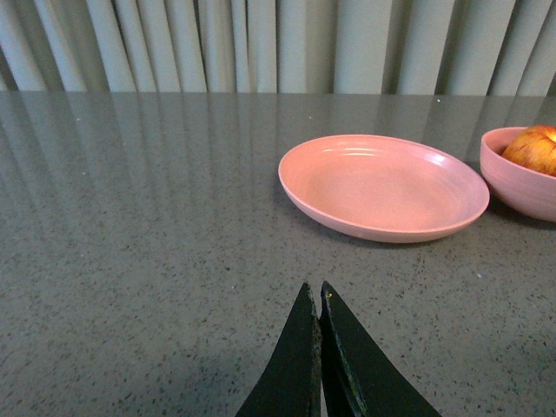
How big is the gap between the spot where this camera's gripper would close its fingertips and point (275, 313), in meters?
0.128

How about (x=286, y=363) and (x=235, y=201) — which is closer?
(x=286, y=363)

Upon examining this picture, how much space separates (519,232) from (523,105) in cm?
47.2

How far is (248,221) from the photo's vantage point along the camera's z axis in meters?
0.312

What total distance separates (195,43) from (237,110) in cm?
16.3

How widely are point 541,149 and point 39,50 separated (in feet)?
2.716

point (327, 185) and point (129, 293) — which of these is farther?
point (327, 185)

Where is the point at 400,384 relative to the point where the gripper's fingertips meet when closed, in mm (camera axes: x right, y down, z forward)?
(14, 10, -38)

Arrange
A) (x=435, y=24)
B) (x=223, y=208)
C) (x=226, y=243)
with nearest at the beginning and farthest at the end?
1. (x=226, y=243)
2. (x=223, y=208)
3. (x=435, y=24)

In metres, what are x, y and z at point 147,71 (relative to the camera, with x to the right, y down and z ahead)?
(-0.254, -0.277, 0.671)

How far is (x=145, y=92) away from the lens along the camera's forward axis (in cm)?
70.3

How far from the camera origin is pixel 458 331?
0.211 metres

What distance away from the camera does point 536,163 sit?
1.015 ft

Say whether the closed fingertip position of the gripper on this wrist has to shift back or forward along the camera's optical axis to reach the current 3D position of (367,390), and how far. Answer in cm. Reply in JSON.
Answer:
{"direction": "back", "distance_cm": 3.9}

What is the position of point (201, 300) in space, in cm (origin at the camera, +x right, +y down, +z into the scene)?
(-5.1, 5.8, 23.1)

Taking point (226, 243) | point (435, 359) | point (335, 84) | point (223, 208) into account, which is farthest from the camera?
point (335, 84)

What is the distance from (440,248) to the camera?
0.915 feet

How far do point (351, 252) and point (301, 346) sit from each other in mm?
209

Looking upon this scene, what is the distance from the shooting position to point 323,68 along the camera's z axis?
0.696 m

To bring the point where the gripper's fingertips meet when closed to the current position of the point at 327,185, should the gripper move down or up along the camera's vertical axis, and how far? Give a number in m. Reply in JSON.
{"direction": "up", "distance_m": 0.051}

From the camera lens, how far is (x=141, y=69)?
665 mm

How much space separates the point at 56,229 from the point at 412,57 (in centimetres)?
65.7

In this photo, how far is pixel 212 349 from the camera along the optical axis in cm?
19.9

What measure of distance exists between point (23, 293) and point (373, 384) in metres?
0.261

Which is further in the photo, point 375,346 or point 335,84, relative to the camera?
point 335,84

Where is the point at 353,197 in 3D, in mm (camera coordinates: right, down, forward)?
(74, -16, 342)

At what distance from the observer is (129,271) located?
0.256m
